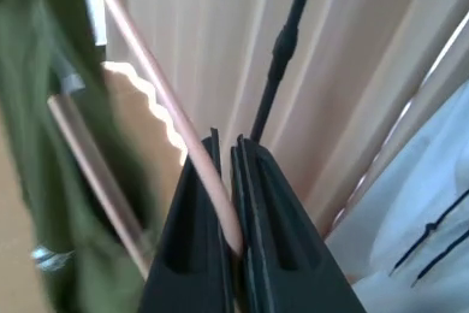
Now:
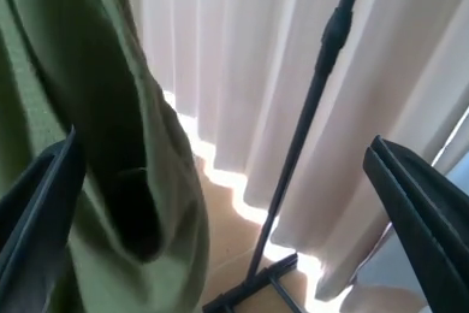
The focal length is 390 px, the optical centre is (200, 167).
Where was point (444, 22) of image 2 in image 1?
[382, 40]
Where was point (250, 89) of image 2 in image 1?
[223, 86]
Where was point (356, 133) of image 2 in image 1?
[312, 132]
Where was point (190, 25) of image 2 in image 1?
[170, 22]
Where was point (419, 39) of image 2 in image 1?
[362, 53]
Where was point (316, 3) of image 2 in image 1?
[280, 12]
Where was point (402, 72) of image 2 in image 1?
[349, 81]
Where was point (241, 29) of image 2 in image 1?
[214, 30]
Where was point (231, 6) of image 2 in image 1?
[205, 9]
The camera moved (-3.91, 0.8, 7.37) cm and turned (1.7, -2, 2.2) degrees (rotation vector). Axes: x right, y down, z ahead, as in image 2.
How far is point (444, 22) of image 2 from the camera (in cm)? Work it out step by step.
Match in image 1: (382, 40)
Lens distortion: small
Corrected for the turn = (382, 40) rotated by (-1.7, 2, -2.2) degrees = (392, 43)
Parallax in x = 392 - 444 = -52 px
Pixels from centre = 392 - 200 = 192 px
Depth = (focal length × move right - pixels from centre × move ahead) / parallax = (390 × (-3.91) - 192 × 7.37) / (-52) = (-1524.9 - 1415.04) / (-52) = -2939.94 / (-52) = 56.5 cm
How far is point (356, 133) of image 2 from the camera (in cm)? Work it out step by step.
Match in image 1: (312, 132)
Lens distortion: small
Corrected for the turn = (312, 132) rotated by (-1.7, 2, -2.2) degrees = (325, 139)
Parallax in x = 325 - 356 = -31 px
Pixels from centre = 325 - 200 = 125 px
Depth = (focal length × move right - pixels from centre × move ahead) / parallax = (390 × (-3.91) - 125 × 7.37) / (-31) = (-1524.9 - 921.25) / (-31) = -2446.15 / (-31) = 78.9 cm
